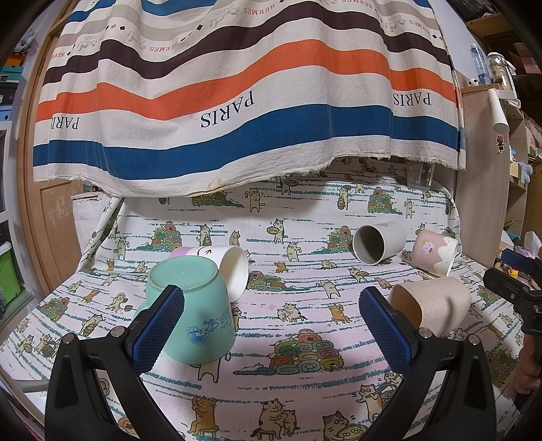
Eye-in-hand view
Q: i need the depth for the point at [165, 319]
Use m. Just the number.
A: 0.083
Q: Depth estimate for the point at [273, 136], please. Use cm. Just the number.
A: 30.5
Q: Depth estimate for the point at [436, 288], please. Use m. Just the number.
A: 0.170
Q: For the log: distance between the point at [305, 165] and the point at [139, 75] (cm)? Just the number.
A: 43.1
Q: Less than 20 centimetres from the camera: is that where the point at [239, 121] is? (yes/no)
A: No.
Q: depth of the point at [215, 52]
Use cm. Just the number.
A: 30.1
